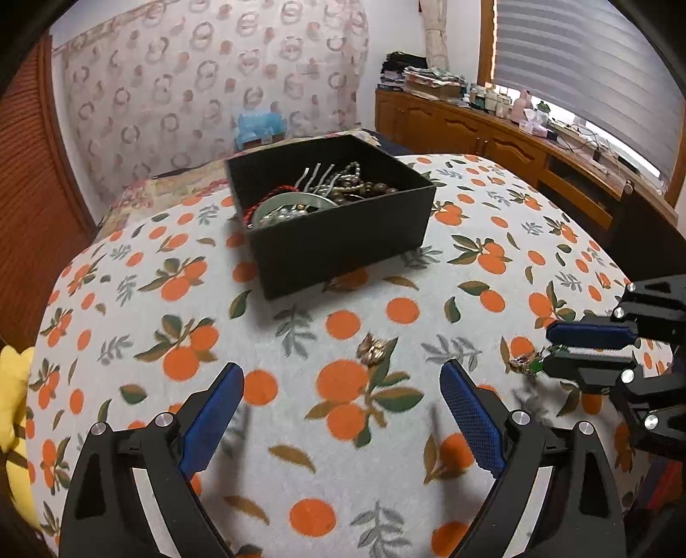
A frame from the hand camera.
**How far off is pixel (214,152) from the orange-print cloth seen at (129,309) (m)?**
1.963

**0.1 metres: is pixel (511,262) farther than that from the camera?**
yes

**Say the depth of the orange-print cloth seen at (129,309). In m, please.**
0.161

**Which lies at a shorter distance from the camera: pixel (284,296) or pixel (252,483)?**
pixel (252,483)

**Tell me which of pixel (275,296) and pixel (214,152) sits nearer to the lens.**
pixel (275,296)

**What distance separates pixel (506,159) from the camera (m)?**
1.046

**How far away does pixel (381,236) sit from the point where this was shot (m)?**
0.174

**What's the length of the vector from pixel (506,159) to pixel (511,262) (m)?**
1.285

